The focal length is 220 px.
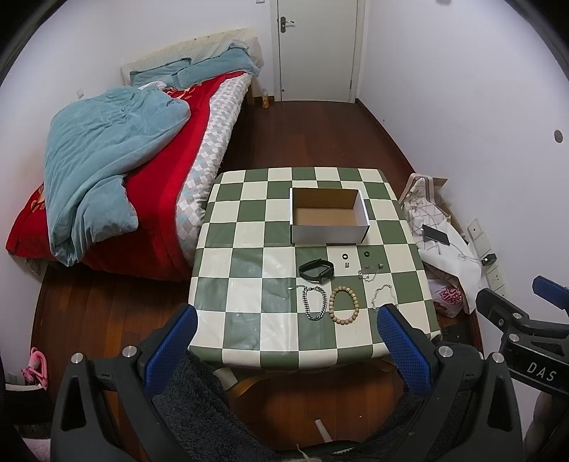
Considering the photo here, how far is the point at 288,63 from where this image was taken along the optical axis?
66.78 inches

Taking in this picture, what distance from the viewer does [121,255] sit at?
622 mm

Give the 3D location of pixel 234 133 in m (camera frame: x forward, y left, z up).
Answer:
(1.665, 0.439, 0.915)

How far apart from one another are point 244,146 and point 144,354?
167.0cm

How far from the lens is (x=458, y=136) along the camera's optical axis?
0.756 metres

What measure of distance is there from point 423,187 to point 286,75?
6.196 ft

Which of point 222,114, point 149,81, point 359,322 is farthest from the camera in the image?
point 149,81

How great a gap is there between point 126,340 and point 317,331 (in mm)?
914

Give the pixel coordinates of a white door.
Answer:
(316, 49)

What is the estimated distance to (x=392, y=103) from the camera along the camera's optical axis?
1.359m

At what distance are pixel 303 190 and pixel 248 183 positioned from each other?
0.199 meters

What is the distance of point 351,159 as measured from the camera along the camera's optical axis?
4.688 ft

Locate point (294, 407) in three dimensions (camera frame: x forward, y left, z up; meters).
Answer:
(0.622, -0.030, -0.602)

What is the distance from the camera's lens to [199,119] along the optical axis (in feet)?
2.776

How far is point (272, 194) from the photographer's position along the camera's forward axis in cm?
61.2

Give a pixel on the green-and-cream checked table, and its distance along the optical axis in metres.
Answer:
[248,248], 0.512 metres

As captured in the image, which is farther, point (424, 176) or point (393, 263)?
point (424, 176)

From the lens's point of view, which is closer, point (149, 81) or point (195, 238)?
point (195, 238)

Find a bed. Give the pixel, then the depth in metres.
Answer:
(106,170), 0.495 metres

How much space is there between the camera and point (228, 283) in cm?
46.3
